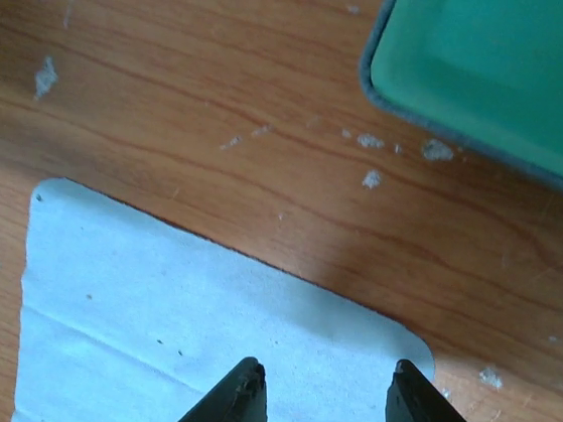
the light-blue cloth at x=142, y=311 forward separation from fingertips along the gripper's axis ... 3.1 cm
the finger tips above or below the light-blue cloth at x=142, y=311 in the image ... Below
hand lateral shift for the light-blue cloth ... Left by 6.0 cm
